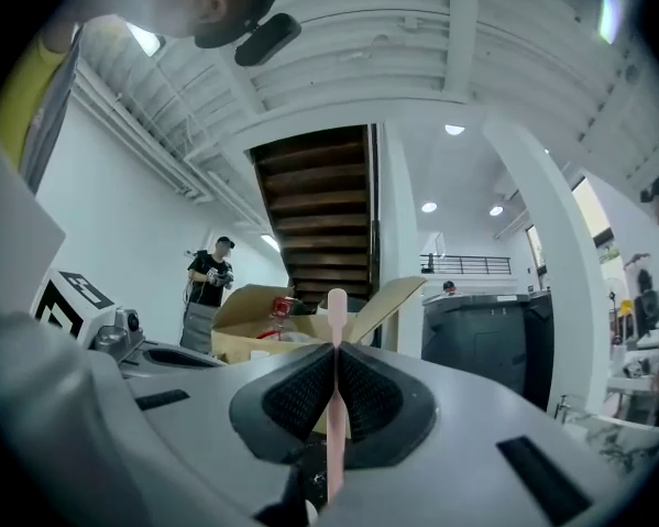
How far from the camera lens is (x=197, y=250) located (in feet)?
7.441

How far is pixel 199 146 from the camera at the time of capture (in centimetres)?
128.6

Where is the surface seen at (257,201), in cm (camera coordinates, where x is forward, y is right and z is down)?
(244.2, -113.2, -96.8)

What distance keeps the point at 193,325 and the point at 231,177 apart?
6.436 feet

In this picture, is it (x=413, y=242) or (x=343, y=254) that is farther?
(x=343, y=254)

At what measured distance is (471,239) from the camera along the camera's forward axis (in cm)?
546.5

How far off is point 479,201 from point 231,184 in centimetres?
683.5

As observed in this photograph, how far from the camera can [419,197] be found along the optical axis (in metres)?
4.750

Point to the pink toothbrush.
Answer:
(336,313)

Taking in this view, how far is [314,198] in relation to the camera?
180.4 centimetres

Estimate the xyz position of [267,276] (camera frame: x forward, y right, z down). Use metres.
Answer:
(3.945, -1.503, 0.322)

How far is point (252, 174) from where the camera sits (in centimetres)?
172.7

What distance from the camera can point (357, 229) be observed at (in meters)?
1.910

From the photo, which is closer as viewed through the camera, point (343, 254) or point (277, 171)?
point (277, 171)

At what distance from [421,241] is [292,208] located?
255.00 inches

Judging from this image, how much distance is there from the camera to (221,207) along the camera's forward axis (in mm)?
2629

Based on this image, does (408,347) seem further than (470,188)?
No

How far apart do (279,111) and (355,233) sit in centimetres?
149.9
